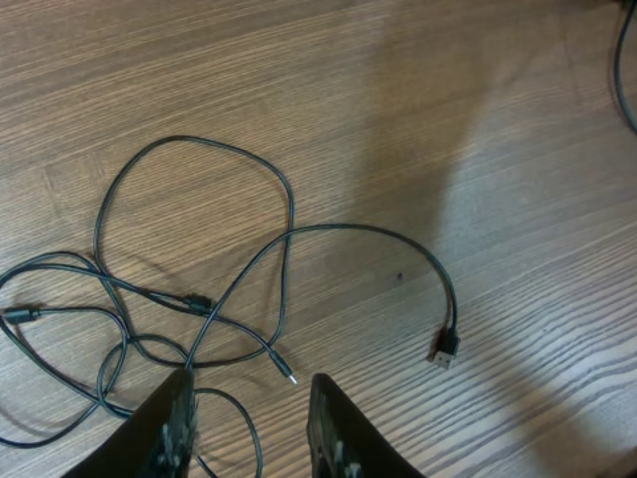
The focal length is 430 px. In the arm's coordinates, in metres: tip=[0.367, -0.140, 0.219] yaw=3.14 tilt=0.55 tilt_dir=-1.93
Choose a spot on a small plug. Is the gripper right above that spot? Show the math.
Small plug: at (446, 344)
Where the gripper would land: (190, 301)
Error right in the picture ~ 0.215 m
Error up in the picture ~ -0.040 m
Picture right, in the arm's axes = (cos(yaw), sin(yaw)) = (cos(3.14), sin(3.14)) = (-1.000, 0.002)
Picture up, in the arm's axes = (-sin(yaw), cos(yaw)) = (-0.002, -1.000)
Move = error right * picture right + error up * picture up = 0.215 * (-1.000, 0.002) + (-0.040) * (-0.002, -1.000) = (-0.215, 0.040) m
Target = tip + move = (0.367, -0.140) + (-0.215, 0.040) = (0.152, -0.100) m
Length of the move = sqrt((-0.215)**2 + 0.040**2) = 0.219 m
Lined up (within 0.02 m)? 0.219 >= 0.02, so no
